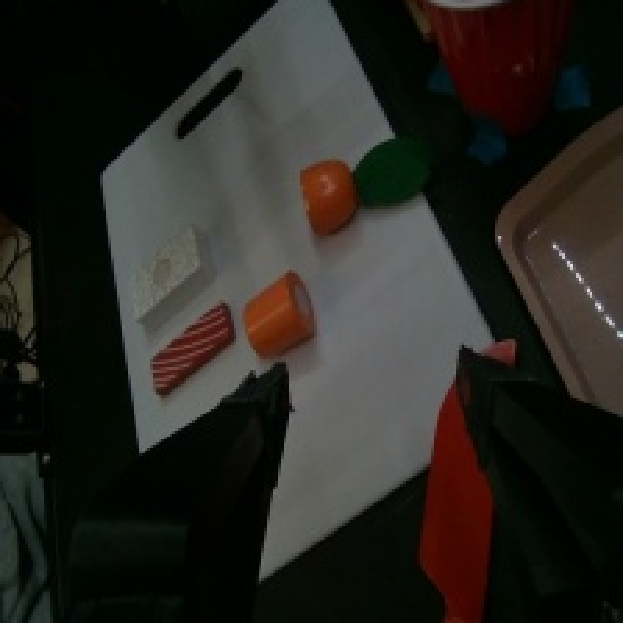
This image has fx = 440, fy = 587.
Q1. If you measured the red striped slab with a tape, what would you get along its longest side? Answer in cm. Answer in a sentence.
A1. I make the red striped slab about 8 centimetres.

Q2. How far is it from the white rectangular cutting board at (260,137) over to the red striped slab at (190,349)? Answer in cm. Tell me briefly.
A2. Close to 16 centimetres.

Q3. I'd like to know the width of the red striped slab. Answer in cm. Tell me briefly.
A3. Maybe 3 centimetres.

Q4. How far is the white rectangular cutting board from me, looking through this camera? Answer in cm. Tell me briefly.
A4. Maybe 41 centimetres.

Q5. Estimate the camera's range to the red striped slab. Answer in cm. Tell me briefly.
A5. Looks like 36 centimetres.

